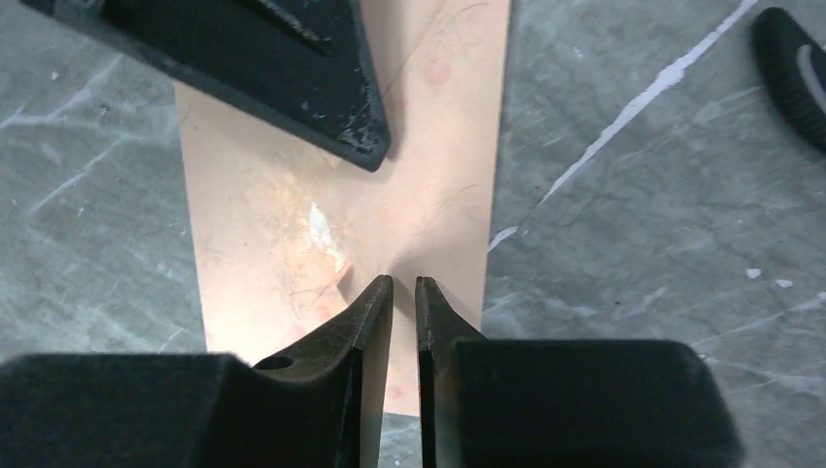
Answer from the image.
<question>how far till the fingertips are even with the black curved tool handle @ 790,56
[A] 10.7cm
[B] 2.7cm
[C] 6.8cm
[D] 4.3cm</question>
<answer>B</answer>
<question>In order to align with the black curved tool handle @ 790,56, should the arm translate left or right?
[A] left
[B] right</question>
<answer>B</answer>
